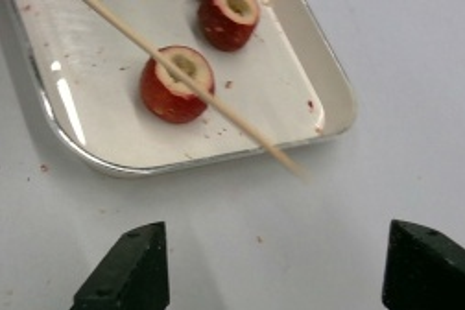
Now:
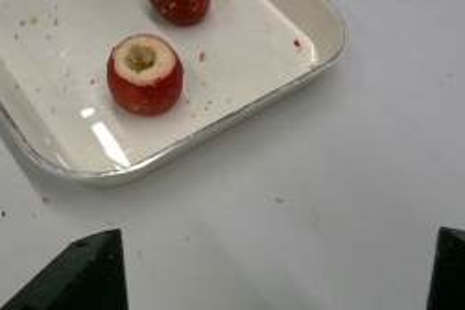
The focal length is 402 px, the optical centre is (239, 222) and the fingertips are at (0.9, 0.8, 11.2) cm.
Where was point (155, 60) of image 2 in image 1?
[194, 75]
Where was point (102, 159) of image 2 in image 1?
[113, 148]
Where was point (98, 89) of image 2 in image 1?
[126, 78]
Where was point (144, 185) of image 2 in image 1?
[144, 185]
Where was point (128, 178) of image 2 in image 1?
[134, 175]
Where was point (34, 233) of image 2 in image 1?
[23, 197]
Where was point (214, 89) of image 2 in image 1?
[231, 119]
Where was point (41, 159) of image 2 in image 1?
[60, 129]
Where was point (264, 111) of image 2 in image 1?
[269, 155]
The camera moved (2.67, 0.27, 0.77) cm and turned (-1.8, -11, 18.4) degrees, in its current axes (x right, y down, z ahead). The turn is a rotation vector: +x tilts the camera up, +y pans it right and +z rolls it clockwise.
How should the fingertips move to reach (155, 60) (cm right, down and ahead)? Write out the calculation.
Same point in image 1: (194, 75)
Lens distortion: small
Corrected for the turn = (194, 75) rotated by (1.8, 11, -18.4) degrees = (224, 72)
Shift in x = 224 - 155 = 69 px
Pixels from centre = 224 - 239 = -15 px
Depth = (focal length * move right - pixels from centre * move ahead) / shift = (402 * 2.67 - (-15) * 0.77) / 69 = (1073.34 - (-11.55)) / 69 = 1084.89 / 69 = 15.7 cm
Right of the camera = (x - centre x) * depth / focal length = (155 - 239) * 15.7 / 402 = -3.3 cm
Down from the camera = (y - centre y) * depth / focal length = (60 - 222) * 15.7 / 402 = -6.3 cm
From the fingertips = (right, down, depth) - fingertips = (-3.3, -6.3, 15.7) - (0.9, 0.8, 11.2) = (-4.2, -7.1, 4.5) cm
Between the fingers? no
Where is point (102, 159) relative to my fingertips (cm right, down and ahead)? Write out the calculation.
Same point in image 1: (113, 148)
Lens distortion: small
Corrected for the turn = (113, 148) rotated by (1.8, 11, -18.4) degrees = (174, 169)
Shift in x = 174 - 102 = 72 px
Pixels from centre = 174 - 239 = -65 px
Depth = (focal length * move right - pixels from centre * move ahead) / shift = (402 * 2.67 - (-65) * 0.77) / 72 = (1073.34 - (-50.05)) / 72 = 1123.39 / 72 = 15.6 cm
Right of the camera = (x - centre x) * depth / focal length = (102 - 239) * 15.6 / 402 = -5.3 cm
Down from the camera = (y - centre y) * depth / focal length = (159 - 222) * 15.6 / 402 = -2.4 cm
From the fingertips = (right, down, depth) - fingertips = (-5.3, -2.4, 15.6) - (0.9, 0.8, 11.2) = (-6.2, -3.2, 4.4) cm
Between the fingers? no
